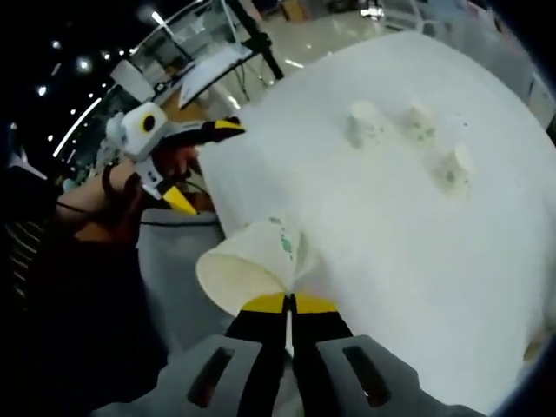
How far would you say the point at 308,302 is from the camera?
9.2 centimetres

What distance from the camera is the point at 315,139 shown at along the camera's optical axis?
359 mm

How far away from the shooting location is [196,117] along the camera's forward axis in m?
1.47

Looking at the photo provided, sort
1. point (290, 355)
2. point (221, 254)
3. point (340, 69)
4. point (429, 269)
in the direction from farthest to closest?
point (340, 69) > point (290, 355) > point (429, 269) > point (221, 254)

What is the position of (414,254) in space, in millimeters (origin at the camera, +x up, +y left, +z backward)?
(-66, -194, -228)

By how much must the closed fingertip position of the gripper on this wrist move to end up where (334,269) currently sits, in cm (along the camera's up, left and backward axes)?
(-3.4, -6.0, -14.0)

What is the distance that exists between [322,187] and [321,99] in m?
0.25

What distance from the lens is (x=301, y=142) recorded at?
369 mm

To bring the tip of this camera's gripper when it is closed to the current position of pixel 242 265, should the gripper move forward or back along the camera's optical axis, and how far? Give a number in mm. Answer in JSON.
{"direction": "back", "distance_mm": 22}

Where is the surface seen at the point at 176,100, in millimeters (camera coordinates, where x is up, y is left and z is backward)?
(1001, 996, -1211)

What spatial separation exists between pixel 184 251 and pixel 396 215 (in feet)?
1.22

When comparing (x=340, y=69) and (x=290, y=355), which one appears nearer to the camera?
(x=290, y=355)

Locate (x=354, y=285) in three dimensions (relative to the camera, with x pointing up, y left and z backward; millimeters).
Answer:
(-110, -99, -249)

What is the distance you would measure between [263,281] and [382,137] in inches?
13.35

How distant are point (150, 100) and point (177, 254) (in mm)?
2057

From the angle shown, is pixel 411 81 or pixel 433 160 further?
pixel 411 81

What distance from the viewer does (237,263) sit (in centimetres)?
10.6

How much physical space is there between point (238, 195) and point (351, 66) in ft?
1.66

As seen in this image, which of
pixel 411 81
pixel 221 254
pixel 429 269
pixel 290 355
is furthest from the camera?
pixel 411 81

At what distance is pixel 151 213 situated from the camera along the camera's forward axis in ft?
0.92

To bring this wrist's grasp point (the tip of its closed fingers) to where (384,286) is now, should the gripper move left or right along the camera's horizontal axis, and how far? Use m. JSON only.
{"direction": "right", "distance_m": 0.132}

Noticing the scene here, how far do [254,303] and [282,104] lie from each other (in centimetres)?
48.3

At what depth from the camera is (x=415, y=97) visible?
303 millimetres

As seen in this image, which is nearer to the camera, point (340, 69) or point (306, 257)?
point (306, 257)

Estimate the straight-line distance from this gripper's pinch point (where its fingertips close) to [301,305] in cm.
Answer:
3.8

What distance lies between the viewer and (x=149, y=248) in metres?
0.25

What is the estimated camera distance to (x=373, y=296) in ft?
0.76
